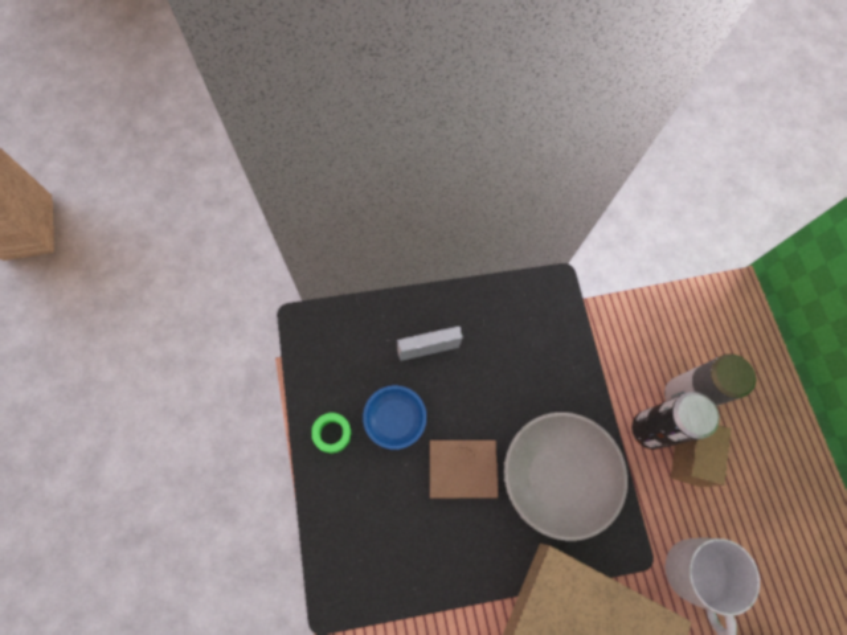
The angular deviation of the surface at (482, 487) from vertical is 90 deg.
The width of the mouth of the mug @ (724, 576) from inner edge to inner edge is 8 centimetres.
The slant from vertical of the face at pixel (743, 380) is 90 deg.
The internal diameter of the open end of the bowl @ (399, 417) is 7 centimetres.
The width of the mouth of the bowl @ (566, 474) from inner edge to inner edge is 15 centimetres.
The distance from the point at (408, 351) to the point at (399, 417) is 9 centimetres.
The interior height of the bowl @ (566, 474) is 4 centimetres.
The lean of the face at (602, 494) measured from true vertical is 53 deg.
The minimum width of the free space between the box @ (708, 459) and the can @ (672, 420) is 1 centimetre.
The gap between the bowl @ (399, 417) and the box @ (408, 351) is 4 centimetres.
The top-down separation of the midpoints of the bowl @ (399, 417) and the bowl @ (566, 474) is 22 centimetres.
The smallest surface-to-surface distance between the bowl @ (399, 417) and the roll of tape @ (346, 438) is 2 centimetres.
